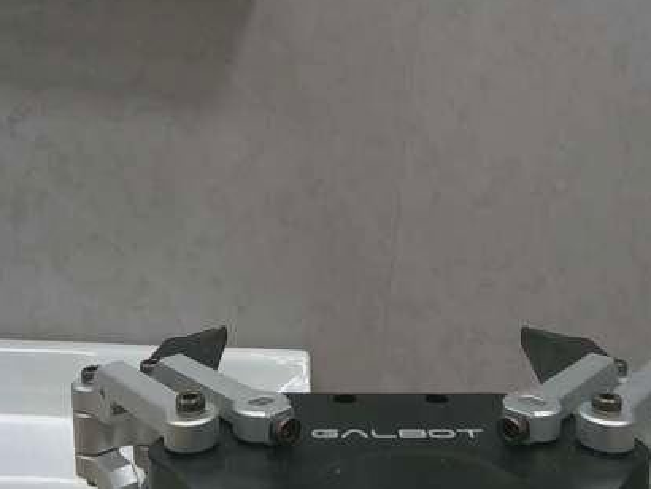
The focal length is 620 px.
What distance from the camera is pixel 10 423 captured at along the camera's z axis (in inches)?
23.96

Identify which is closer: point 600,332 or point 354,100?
point 354,100

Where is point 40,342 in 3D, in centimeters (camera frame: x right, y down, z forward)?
(-28.5, 9.7, 63.5)

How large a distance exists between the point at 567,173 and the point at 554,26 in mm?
158

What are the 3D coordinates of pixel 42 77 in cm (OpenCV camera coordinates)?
(-26.7, -15.9, 58.0)

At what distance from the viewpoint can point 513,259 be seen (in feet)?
2.247

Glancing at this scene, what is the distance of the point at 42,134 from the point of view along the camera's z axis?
592 millimetres

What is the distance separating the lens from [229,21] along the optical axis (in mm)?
589

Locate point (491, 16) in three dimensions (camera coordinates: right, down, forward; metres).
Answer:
(0.170, -0.234, 0.615)

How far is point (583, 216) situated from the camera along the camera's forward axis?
2.224 feet

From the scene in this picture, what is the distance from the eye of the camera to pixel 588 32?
2.057 feet

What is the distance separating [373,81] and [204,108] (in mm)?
172

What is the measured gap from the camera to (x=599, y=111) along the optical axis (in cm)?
64.9

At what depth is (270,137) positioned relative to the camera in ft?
2.039

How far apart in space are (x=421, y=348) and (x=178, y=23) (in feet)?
1.401

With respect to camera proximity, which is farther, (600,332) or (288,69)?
(600,332)

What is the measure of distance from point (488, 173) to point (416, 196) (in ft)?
0.267

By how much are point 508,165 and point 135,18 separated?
40.7 cm

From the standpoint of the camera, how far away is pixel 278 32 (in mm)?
597

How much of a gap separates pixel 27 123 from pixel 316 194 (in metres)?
0.286

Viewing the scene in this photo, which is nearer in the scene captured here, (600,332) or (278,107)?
(278,107)
